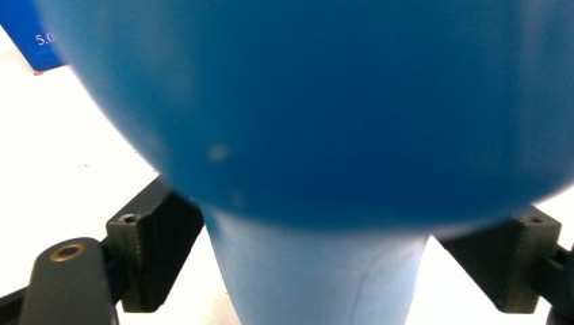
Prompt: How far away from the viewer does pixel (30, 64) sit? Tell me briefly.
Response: Approximately 0.318 meters.

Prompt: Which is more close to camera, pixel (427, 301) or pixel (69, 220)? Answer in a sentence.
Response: The closer one is pixel (427, 301).

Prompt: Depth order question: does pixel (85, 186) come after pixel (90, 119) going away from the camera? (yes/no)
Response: No

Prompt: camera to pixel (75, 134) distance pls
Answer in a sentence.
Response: The depth is 0.247 meters.

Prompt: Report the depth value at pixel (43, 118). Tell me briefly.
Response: About 0.266 meters.

